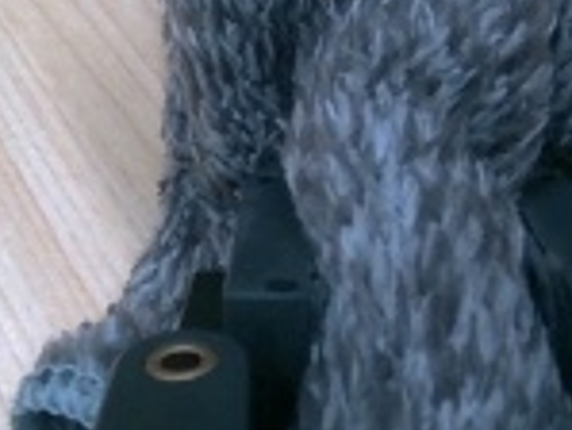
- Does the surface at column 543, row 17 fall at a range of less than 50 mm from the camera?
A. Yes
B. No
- B. No
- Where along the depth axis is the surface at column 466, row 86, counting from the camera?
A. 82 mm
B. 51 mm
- A. 82 mm
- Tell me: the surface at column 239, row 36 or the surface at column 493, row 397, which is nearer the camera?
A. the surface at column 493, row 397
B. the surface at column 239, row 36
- A. the surface at column 493, row 397
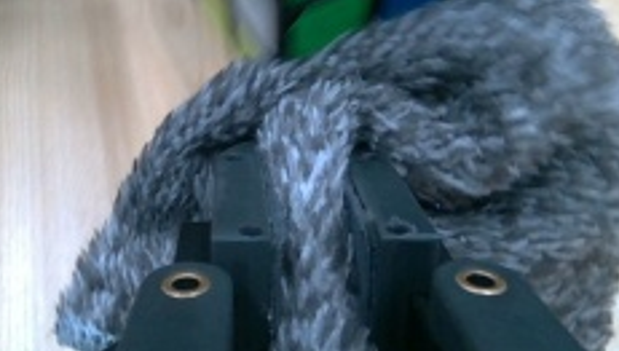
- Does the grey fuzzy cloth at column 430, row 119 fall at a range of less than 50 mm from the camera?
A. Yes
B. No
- B. No
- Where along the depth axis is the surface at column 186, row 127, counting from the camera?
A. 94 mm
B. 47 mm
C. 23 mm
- A. 94 mm
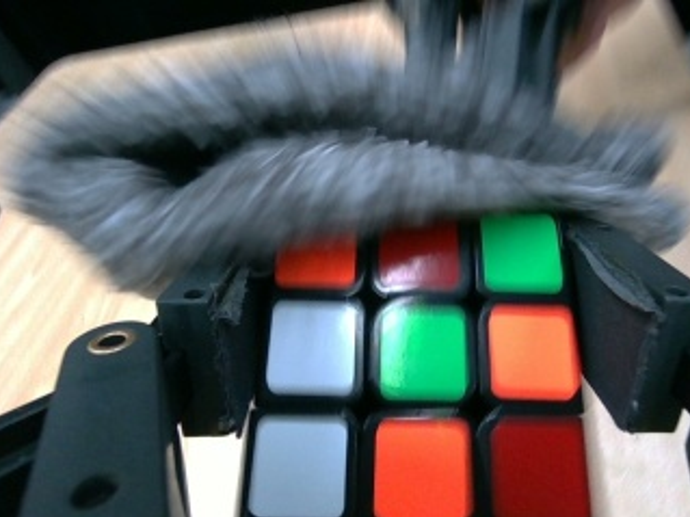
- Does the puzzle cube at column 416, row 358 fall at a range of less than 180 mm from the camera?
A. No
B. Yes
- B. Yes
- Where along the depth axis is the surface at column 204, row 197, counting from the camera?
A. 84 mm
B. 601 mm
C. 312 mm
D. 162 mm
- A. 84 mm
